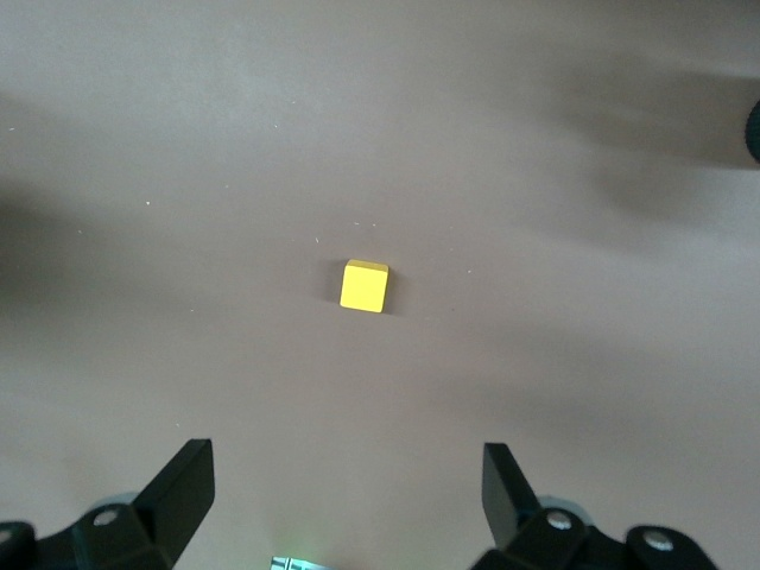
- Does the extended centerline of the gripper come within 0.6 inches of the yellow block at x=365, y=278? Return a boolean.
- False
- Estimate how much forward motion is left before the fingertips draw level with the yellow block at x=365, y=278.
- About 15.1 inches, forward only.
